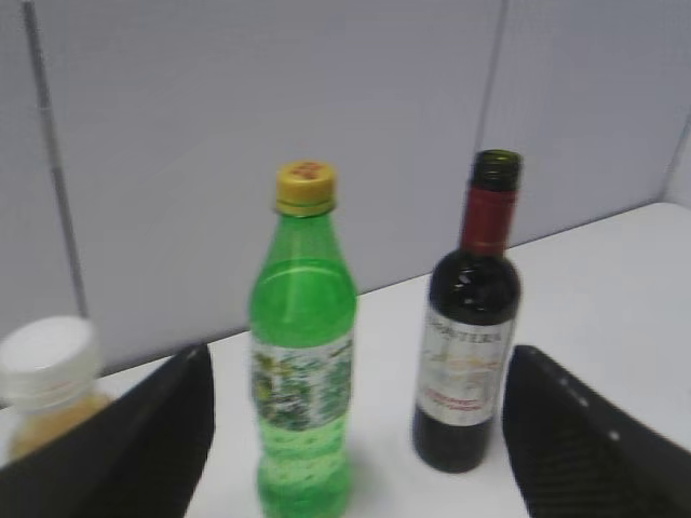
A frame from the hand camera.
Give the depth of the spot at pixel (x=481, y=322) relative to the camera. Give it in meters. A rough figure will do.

The spot at pixel (x=481, y=322) sits about 0.31m away.

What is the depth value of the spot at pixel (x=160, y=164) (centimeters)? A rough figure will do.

About 41cm.

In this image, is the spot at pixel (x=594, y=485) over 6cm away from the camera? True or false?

true

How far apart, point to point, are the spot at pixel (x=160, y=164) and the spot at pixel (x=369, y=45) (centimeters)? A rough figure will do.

They're about 20cm apart.

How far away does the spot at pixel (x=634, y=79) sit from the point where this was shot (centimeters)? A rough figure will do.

Approximately 65cm.

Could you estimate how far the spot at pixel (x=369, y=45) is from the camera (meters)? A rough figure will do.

0.45m.

